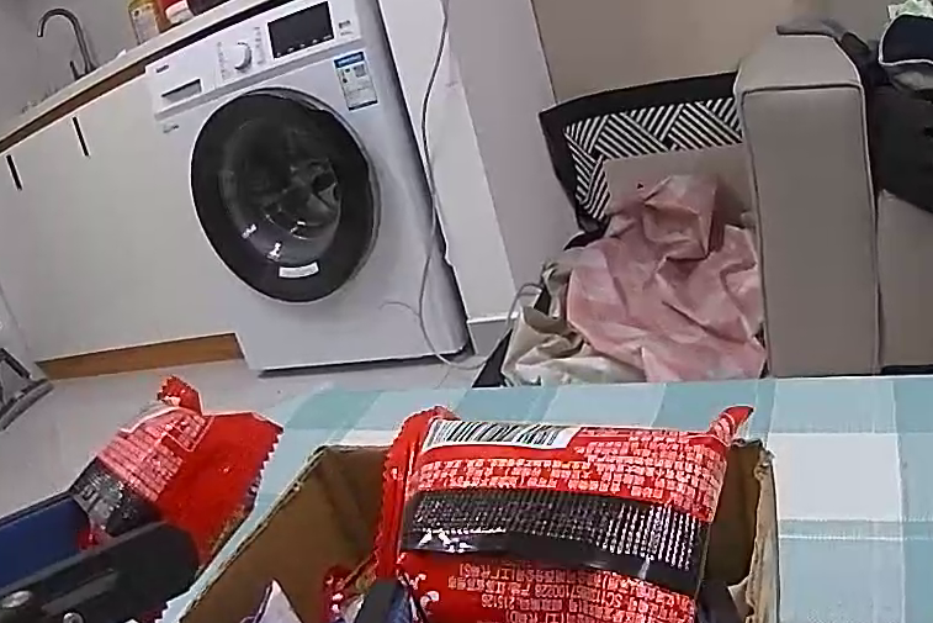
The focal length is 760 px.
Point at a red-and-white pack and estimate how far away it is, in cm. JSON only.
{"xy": [549, 552], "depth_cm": 11.5}
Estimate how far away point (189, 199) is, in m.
1.893
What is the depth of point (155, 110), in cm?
168.7
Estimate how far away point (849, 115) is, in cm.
105.4
